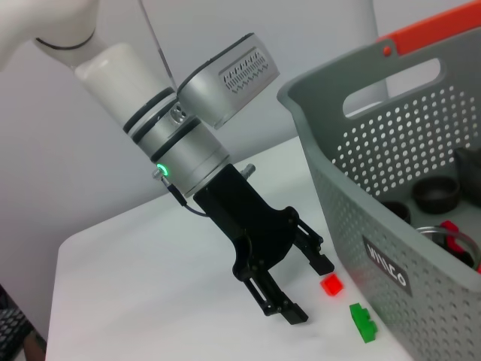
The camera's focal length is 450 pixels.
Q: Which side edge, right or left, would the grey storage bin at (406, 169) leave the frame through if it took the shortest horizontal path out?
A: Right.
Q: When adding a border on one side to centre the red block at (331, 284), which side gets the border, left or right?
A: Right.
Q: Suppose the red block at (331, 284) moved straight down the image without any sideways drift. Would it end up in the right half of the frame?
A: Yes.
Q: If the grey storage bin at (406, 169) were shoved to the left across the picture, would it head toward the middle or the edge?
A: The middle.
